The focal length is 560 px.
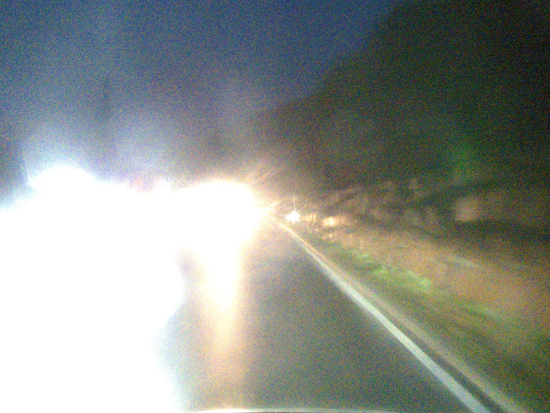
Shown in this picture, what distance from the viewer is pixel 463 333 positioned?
624cm

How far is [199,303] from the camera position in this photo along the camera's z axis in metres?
8.76

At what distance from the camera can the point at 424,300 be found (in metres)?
8.26

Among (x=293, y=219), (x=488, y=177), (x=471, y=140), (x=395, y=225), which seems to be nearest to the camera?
(x=488, y=177)

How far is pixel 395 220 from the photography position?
1321 centimetres

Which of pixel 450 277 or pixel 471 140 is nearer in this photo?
pixel 450 277

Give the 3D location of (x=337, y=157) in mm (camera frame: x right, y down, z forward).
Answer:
(5907, -4381, 52391)

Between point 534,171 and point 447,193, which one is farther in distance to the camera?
point 447,193

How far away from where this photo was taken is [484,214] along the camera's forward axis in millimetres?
7863

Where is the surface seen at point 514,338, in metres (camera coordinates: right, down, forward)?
(2.50, 1.31, 5.81)

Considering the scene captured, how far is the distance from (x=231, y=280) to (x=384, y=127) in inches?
819

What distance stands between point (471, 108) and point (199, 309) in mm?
15512

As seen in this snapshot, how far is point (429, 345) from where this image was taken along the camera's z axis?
6473mm

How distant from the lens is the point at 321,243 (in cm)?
2043

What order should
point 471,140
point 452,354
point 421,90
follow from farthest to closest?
1. point 421,90
2. point 471,140
3. point 452,354

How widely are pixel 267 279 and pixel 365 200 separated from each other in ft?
20.2

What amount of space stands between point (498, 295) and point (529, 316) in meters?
0.78

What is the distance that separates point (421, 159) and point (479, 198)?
15.6 meters

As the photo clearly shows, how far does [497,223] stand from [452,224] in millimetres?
1376

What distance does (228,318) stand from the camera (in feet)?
24.7

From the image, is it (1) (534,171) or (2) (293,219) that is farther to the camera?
(2) (293,219)

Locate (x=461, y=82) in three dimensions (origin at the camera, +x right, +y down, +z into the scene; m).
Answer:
(7.43, -4.69, 22.04)

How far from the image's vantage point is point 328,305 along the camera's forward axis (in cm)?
864
